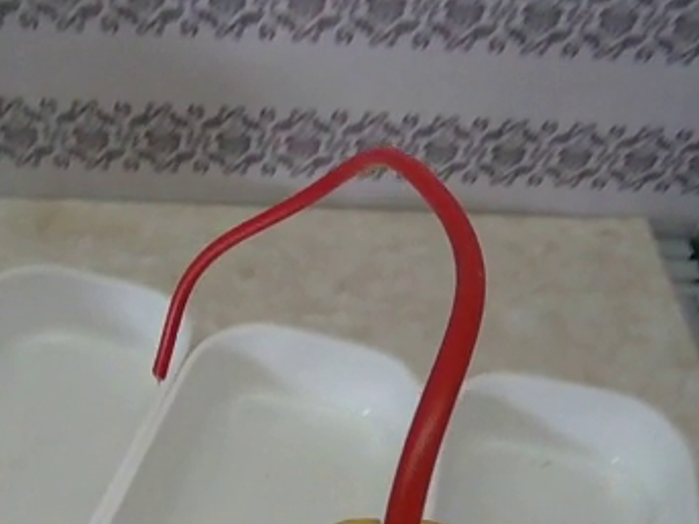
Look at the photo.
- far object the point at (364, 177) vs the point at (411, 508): the point at (364, 177)
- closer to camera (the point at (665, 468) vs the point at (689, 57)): the point at (665, 468)
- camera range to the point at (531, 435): 562mm
